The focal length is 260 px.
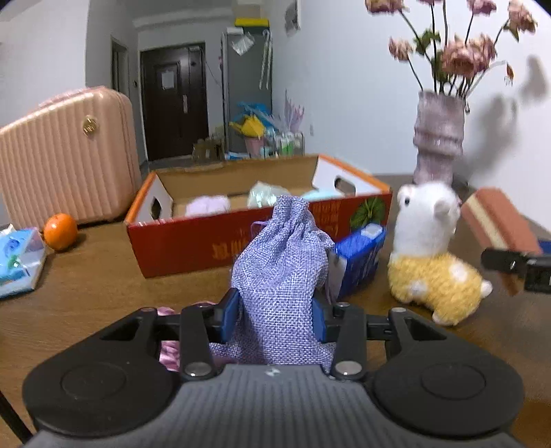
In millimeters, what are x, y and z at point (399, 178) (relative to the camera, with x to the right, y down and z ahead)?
(327, -137, 608)

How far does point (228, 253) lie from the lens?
0.922 ft

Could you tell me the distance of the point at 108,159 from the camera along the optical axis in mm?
344

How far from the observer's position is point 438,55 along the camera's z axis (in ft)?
1.18

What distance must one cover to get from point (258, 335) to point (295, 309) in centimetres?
2.5

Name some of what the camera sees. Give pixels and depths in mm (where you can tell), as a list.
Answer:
- plush alpaca (427, 255): 199 mm
- lilac drawstring bag (279, 276): 147 mm
- table (96, 286): 250 mm
- pink satin pouch (169, 348)
- red box (193, 248): 265 mm

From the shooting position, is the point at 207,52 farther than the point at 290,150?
Yes

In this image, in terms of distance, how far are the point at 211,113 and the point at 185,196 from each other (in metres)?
4.38

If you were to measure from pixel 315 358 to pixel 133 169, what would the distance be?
458 mm

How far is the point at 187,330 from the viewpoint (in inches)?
3.17

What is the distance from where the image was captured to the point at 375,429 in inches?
1.45

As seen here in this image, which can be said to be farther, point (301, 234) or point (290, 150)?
point (290, 150)

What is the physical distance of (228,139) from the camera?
2893mm

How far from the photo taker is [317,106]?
5.335 feet

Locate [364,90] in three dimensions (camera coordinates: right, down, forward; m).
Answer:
(0.443, -0.692, 1.083)

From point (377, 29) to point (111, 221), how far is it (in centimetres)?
125.7

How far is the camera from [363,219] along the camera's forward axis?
31.8 centimetres

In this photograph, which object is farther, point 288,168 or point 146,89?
point 146,89
